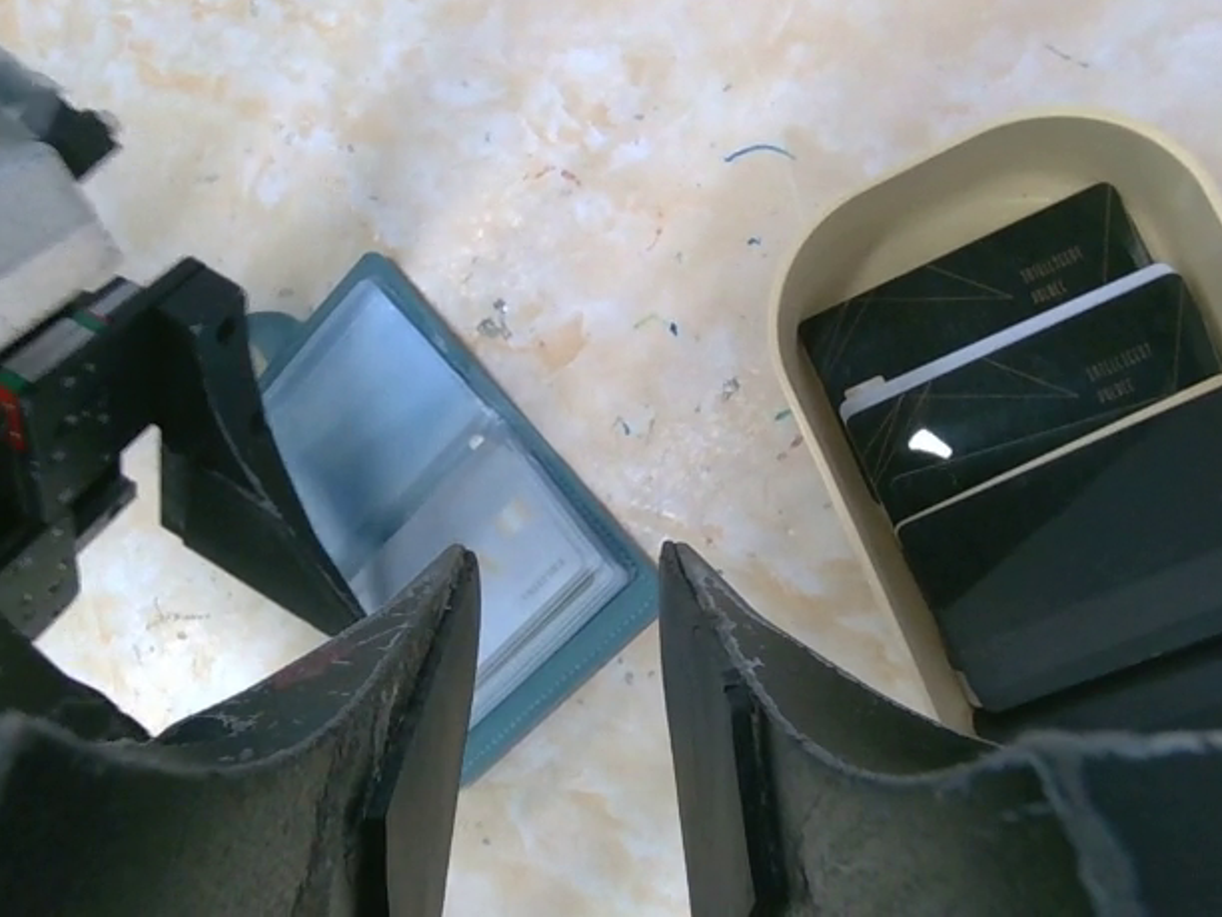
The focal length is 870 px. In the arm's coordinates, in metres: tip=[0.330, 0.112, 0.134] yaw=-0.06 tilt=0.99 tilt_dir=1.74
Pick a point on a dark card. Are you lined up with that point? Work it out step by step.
Dark card: at (1123, 356)
Where the gripper would land if lowered vertically: (704, 542)
Offset right in the picture ~ 0.109 m
Offset up in the picture ~ 0.047 m
Picture right, in the arm's axes = (cos(yaw), sin(yaw)) = (cos(-0.06), sin(-0.06)) = (0.998, -0.060)
Picture up, in the arm's axes = (-sin(yaw), cos(yaw)) = (0.060, 0.998)
Move = offset right * picture right + offset up * picture up = 0.109 * (0.998, -0.060) + 0.047 * (0.060, 0.998) = (0.112, 0.040) m
Target = tip + move = (0.330, 0.112) + (0.112, 0.040) = (0.442, 0.152) m
Distance to move = sqrt(0.112**2 + 0.040**2) = 0.119 m
Lined up (within 0.02 m)? 0.119 >= 0.02, so no
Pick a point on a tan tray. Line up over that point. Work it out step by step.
Tan tray: at (1017, 166)
Where the gripper would land if lowered vertically: (704, 542)
Offset right in the picture ~ 0.087 m
Offset up in the picture ~ 0.097 m
Picture right, in the arm's axes = (cos(yaw), sin(yaw)) = (cos(-0.06), sin(-0.06)) = (0.998, -0.060)
Picture up, in the arm's axes = (-sin(yaw), cos(yaw)) = (0.060, 0.998)
Move = offset right * picture right + offset up * picture up = 0.087 * (0.998, -0.060) + 0.097 * (0.060, 0.998) = (0.093, 0.092) m
Target = tip + move = (0.330, 0.112) + (0.093, 0.092) = (0.423, 0.204) m
Distance to move = sqrt(0.093**2 + 0.092**2) = 0.131 m
Already lined up (within 0.02 m)? 0.131 >= 0.02, so no
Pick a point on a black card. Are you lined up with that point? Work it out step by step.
Black card: at (1141, 542)
Where the gripper would land if lowered vertically: (704, 542)
Offset right in the picture ~ 0.112 m
Offset up in the picture ~ 0.002 m
Picture right, in the arm's axes = (cos(yaw), sin(yaw)) = (cos(-0.06), sin(-0.06)) = (0.998, -0.060)
Picture up, in the arm's axes = (-sin(yaw), cos(yaw)) = (0.060, 0.998)
Move = offset right * picture right + offset up * picture up = 0.112 * (0.998, -0.060) + 0.002 * (0.060, 0.998) = (0.112, -0.005) m
Target = tip + move = (0.330, 0.112) + (0.112, -0.005) = (0.442, 0.107) m
Distance to move = sqrt(0.112**2 + (-0.005)**2) = 0.112 m
Lined up (within 0.02 m)? 0.112 >= 0.02, so no
